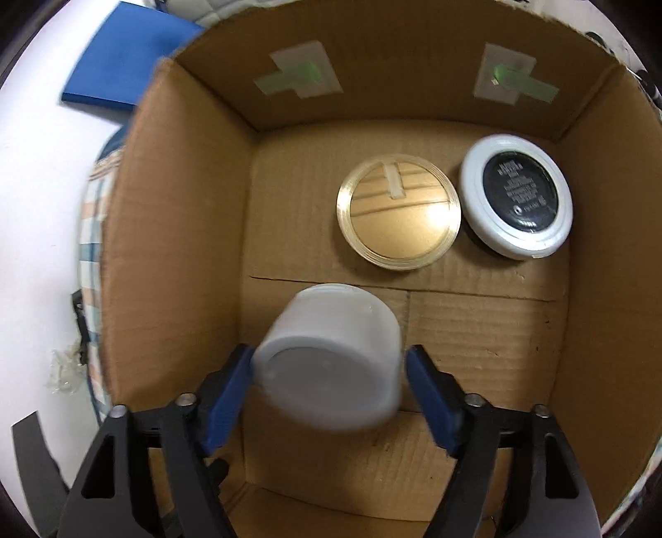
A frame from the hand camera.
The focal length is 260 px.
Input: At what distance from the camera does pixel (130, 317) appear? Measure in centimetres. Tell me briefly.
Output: It's roughly 9.6cm from the lens.
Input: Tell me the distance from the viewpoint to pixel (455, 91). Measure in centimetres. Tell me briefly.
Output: That's 10.8cm.
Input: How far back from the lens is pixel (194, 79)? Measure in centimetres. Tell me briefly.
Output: The depth is 10.4cm.
